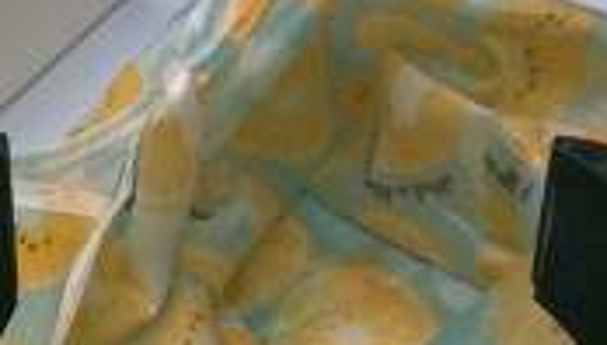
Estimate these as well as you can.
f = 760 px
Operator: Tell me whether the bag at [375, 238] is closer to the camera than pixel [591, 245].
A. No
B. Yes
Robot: A
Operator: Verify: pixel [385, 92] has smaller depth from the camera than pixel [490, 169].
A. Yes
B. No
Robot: B
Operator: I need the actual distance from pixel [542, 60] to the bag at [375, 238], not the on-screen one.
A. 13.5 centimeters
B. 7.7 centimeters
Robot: B
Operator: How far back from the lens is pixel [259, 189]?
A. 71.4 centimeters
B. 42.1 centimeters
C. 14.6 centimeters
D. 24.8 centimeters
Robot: D
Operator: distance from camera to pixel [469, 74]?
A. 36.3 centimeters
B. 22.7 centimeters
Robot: B
